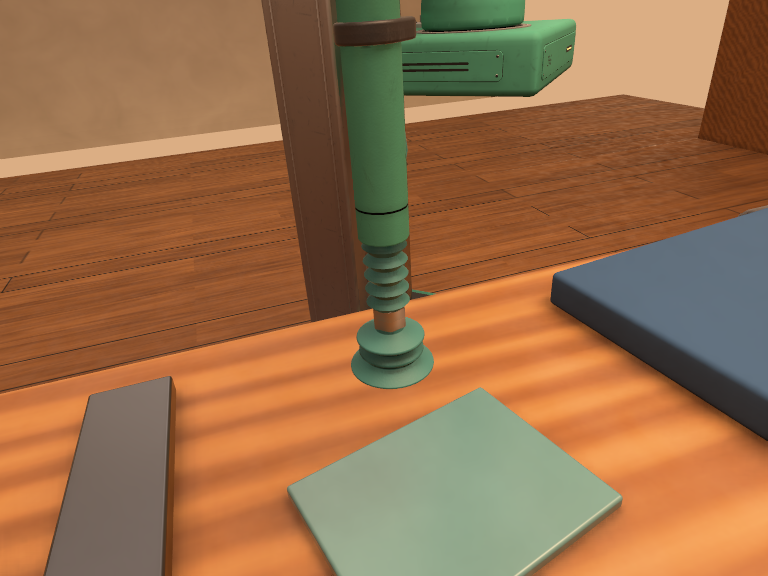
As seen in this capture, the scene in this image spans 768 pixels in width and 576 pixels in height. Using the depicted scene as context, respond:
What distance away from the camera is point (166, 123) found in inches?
181.49

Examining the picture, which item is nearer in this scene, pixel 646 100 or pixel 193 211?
pixel 193 211

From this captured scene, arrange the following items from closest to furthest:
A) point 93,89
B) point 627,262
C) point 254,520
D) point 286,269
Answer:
point 254,520 → point 627,262 → point 286,269 → point 93,89

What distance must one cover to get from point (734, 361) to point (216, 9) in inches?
196.33

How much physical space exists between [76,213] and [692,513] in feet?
11.001

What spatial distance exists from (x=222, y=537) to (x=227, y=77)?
4.980 m

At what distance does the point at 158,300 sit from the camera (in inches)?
77.55

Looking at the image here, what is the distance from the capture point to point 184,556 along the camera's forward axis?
9.32 inches

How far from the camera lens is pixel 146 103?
4490mm

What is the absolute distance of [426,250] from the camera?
221.7 centimetres

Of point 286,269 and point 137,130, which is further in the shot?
point 137,130

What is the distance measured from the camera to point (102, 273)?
2.215 m

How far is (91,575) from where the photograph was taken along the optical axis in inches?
8.52

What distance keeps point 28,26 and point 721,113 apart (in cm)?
508.2

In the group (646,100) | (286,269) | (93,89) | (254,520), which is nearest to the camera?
(254,520)

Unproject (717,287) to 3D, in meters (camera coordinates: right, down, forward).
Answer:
(0.235, 0.000, 0.362)

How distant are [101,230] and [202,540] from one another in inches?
111.52

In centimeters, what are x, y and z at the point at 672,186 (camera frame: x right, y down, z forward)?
(153.0, -53.8, 272.9)

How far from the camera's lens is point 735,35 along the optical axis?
10.346ft

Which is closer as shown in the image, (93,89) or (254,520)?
(254,520)

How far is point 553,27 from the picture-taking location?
72.3cm

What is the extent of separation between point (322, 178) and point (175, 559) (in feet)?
2.321

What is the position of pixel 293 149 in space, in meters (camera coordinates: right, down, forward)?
(-0.153, -0.234, 0.871)
